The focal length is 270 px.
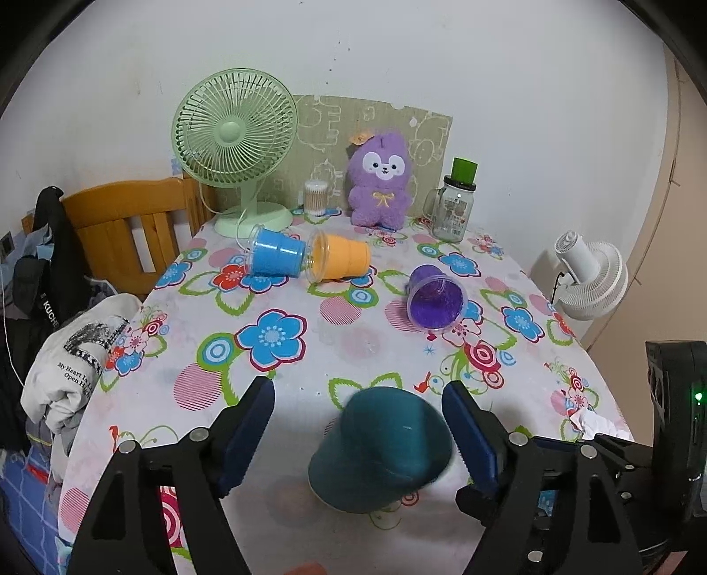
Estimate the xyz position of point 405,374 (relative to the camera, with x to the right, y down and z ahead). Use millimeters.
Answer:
(54, 72, 287)

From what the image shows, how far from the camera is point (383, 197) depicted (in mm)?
538

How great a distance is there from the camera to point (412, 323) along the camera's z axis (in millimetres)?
350

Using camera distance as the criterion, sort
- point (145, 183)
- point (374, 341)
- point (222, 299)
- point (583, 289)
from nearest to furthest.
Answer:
point (374, 341), point (222, 299), point (145, 183), point (583, 289)

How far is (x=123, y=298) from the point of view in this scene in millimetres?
488

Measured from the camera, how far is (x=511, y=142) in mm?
549

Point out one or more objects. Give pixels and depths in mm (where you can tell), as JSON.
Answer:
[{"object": "orange cup", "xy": [342, 261], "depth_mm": 372}, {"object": "dark teal cup", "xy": [382, 446]}, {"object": "wooden chair", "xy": [128, 221]}, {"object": "purple plush toy", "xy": [382, 177], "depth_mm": 522}, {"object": "white fan", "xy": [590, 278]}, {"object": "blue cup", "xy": [276, 254], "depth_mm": 368}]

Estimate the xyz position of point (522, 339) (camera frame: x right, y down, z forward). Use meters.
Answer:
(0.247, 0.045, 0.350)

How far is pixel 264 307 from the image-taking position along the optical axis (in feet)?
1.13

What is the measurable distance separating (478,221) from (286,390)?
27.66 inches

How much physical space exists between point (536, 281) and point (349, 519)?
39.98 inches

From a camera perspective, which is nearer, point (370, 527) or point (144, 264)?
point (370, 527)

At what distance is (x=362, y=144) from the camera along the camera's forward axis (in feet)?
1.70

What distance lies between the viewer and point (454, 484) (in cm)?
19.3

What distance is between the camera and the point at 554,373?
0.985ft

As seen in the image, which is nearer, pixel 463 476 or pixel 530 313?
pixel 463 476

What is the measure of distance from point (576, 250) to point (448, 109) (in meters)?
0.53

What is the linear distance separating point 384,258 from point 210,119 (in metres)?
0.39
